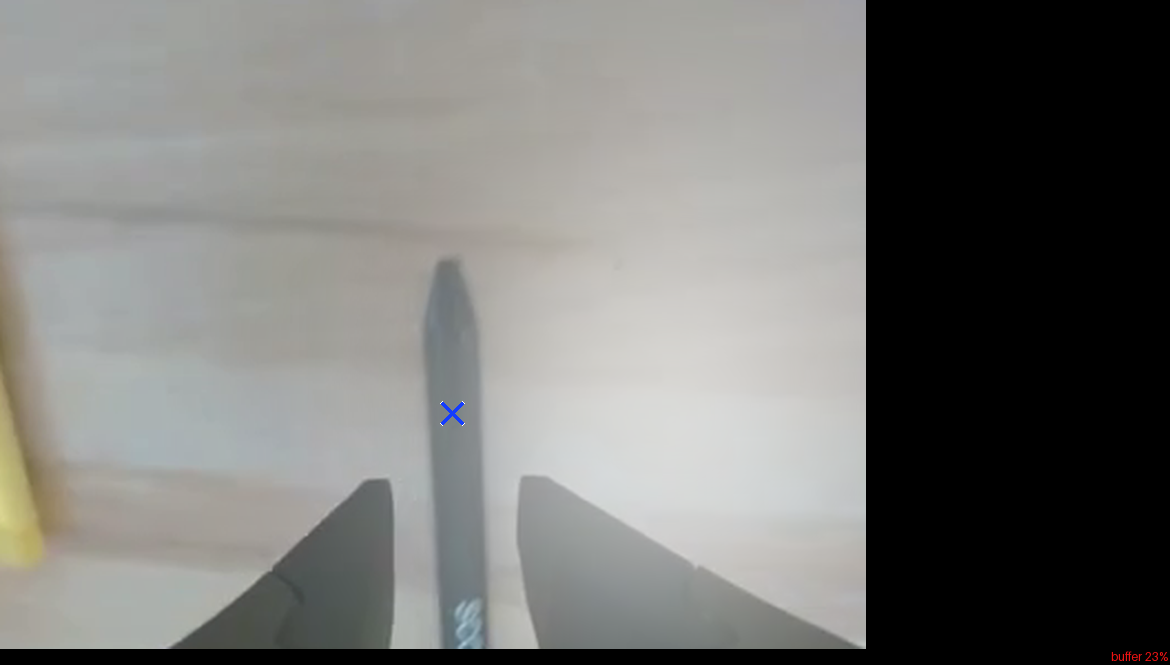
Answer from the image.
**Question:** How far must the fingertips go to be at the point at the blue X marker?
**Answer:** The distance from the fingertips to the point at the blue X marker is 2.8 cm.

